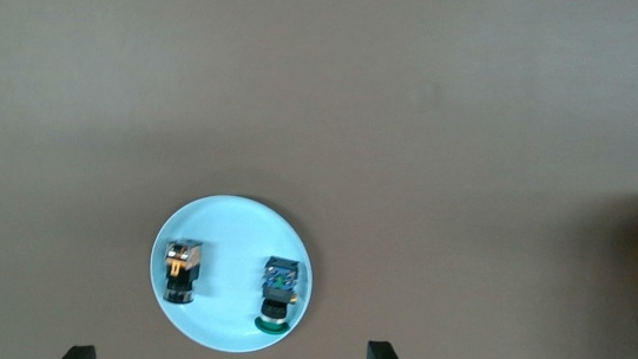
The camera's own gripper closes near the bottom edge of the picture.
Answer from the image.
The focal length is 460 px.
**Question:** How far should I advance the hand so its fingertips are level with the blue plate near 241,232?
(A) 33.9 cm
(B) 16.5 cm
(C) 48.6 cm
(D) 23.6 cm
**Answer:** (A)

